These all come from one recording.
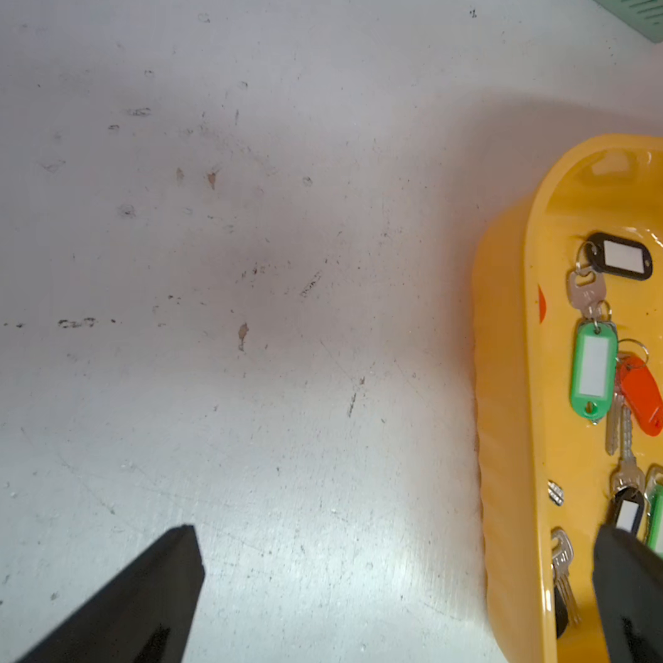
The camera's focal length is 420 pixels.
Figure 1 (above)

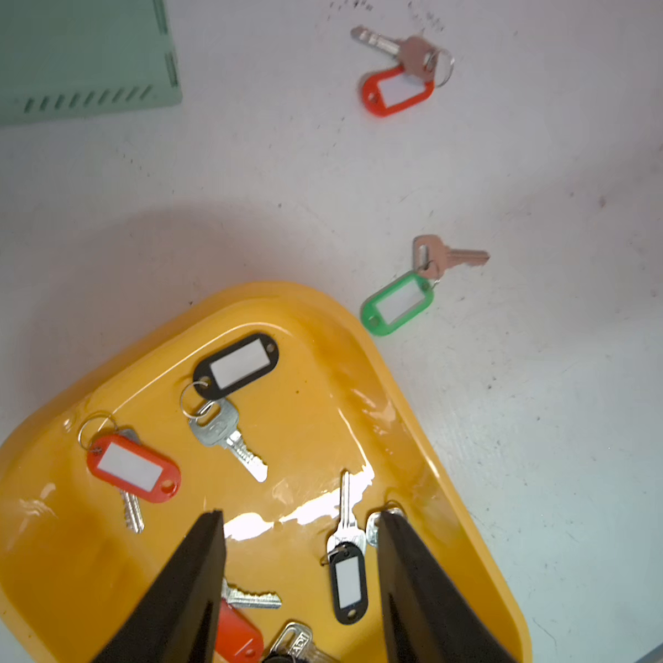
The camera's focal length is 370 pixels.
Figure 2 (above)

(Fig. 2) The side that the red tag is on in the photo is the left.
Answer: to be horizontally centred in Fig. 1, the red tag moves left.
